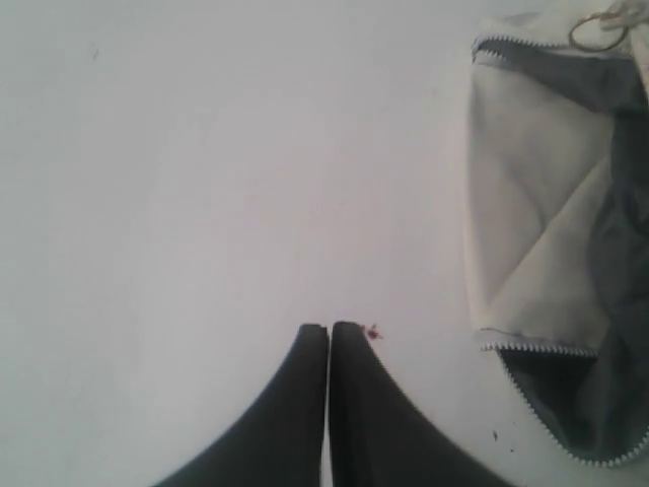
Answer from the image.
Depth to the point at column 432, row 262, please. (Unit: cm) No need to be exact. Estimated at 37 cm.
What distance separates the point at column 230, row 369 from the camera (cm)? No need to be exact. It's roughly 36 cm from the lens.
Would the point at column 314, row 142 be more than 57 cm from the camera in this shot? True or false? False.
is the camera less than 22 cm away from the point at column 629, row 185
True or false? False.
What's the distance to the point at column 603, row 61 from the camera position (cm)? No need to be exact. 32 cm.
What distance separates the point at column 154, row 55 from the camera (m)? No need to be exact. Its depth is about 0.44 m.
